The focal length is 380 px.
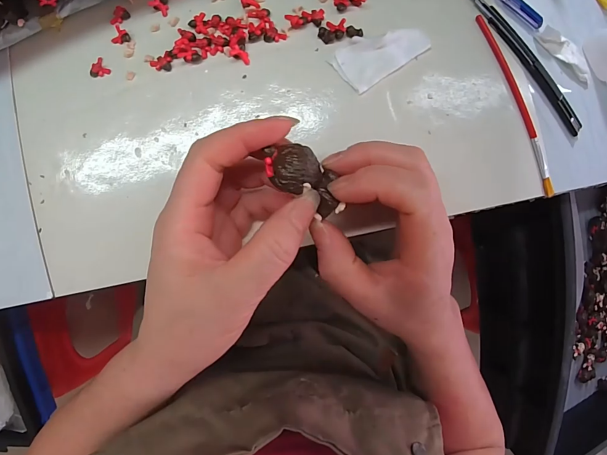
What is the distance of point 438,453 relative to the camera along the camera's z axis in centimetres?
20.7

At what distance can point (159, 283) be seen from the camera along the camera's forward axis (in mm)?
172

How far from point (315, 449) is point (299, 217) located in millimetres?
120

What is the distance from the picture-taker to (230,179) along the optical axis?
0.209 m

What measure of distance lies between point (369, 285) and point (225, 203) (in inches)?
3.63

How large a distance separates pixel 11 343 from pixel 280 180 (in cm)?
53.5

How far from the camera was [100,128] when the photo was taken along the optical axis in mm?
228

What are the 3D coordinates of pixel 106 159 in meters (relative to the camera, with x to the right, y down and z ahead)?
(-0.130, -0.049, 0.228)

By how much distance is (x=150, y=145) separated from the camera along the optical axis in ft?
0.762

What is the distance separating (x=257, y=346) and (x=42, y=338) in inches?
18.11

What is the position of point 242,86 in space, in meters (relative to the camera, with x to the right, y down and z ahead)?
(-0.036, -0.093, 0.236)

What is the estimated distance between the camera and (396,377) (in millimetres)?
391

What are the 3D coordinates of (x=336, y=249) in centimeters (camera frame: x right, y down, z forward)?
(1.7, 1.1, 19.6)

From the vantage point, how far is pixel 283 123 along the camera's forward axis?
0.573 feet

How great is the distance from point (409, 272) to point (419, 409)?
0.416ft

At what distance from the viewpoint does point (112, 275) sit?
23.6 centimetres

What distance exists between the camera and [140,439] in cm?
18.5
